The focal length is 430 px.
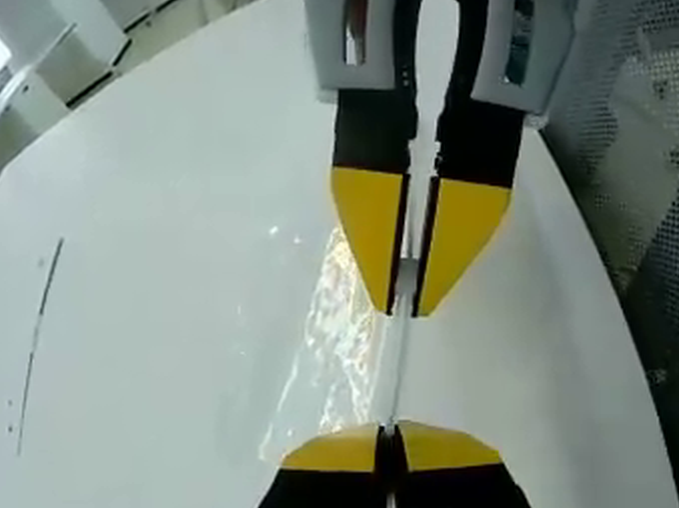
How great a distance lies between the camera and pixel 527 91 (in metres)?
0.108

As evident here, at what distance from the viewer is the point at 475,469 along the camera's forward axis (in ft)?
0.274

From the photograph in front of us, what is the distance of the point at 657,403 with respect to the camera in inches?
7.46

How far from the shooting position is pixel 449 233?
131 mm

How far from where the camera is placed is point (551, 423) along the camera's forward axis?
190 mm

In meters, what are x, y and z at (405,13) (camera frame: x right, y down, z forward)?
(0.019, -0.074, 0.114)

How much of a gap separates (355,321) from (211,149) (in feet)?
0.924

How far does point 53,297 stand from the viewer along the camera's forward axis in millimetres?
453

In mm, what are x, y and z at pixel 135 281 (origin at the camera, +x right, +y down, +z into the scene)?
(-204, 29, 388)

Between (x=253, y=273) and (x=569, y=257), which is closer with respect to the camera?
(x=569, y=257)

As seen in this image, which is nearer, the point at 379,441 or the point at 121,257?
the point at 379,441

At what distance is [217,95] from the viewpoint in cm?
51.4

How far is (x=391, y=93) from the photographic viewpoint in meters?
0.120

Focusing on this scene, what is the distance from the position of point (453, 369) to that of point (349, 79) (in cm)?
17.2

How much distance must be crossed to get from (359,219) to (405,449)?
73 millimetres

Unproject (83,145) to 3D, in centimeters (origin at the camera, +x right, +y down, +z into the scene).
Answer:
(-48.4, -19.2, 66.9)

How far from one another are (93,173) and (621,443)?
70.3cm

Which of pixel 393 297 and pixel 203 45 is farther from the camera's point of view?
pixel 203 45

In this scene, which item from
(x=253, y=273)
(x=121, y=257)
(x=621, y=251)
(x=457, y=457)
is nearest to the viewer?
(x=457, y=457)

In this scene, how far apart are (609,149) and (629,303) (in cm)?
10.1

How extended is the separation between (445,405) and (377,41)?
0.188m

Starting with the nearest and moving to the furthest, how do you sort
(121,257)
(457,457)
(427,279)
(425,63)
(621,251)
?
1. (457,457)
2. (427,279)
3. (621,251)
4. (425,63)
5. (121,257)

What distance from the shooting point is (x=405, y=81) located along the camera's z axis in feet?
0.392
